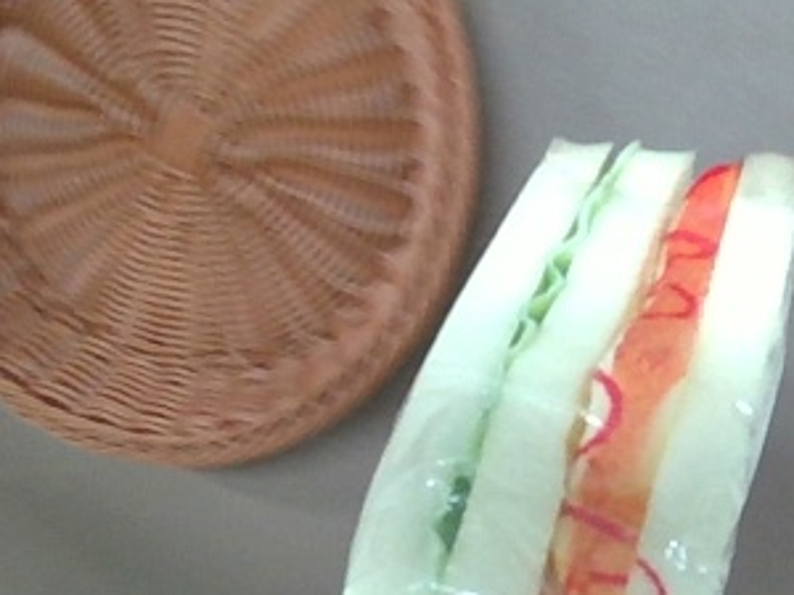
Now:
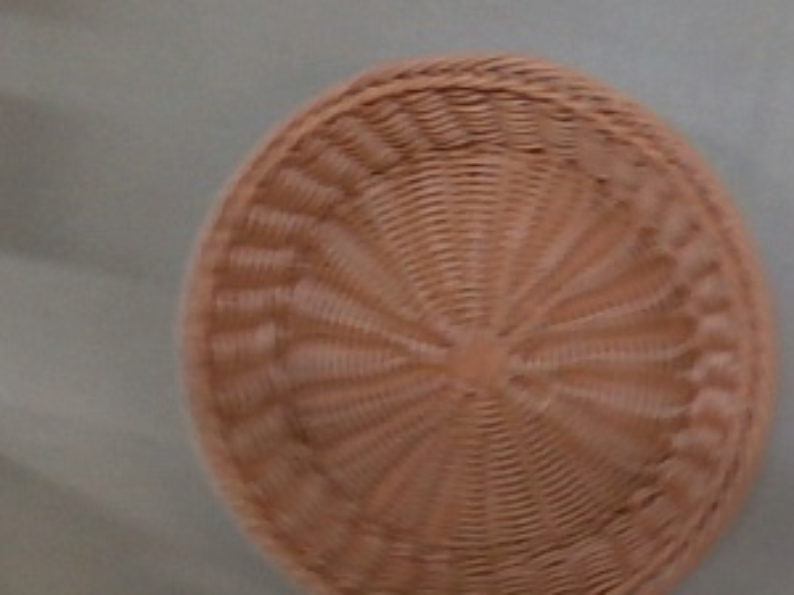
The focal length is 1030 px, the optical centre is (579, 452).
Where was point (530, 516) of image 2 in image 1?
[227, 326]
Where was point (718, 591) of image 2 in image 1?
hidden
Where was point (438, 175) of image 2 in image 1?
out of view
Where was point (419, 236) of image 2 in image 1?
out of view
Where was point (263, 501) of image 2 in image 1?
out of view
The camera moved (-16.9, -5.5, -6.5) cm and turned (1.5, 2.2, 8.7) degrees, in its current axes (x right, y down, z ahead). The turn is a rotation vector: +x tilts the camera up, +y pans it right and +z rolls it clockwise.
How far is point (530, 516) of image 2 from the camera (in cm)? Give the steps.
Match in image 1: (227, 326)
Lens distortion: small
Corrected for the turn = (227, 326) rotated by (-1.5, -2.2, -8.7) degrees = (170, 410)
Shift in x = 170 - 530 = -360 px
Pixels from centre = 170 - 579 = -409 px
Depth = (focal length × move right - pixels from centre × move ahead) / shift = (1030 × (-16.9) - (-409) × (-6.5)) / (-360) = (-17407 - 2658.5) / (-360) = -20065.5 / (-360) = 55.7 cm
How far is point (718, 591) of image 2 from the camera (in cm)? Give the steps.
Match in image 1: hidden, so can't triangulate
Depth ≈ 57.3 cm
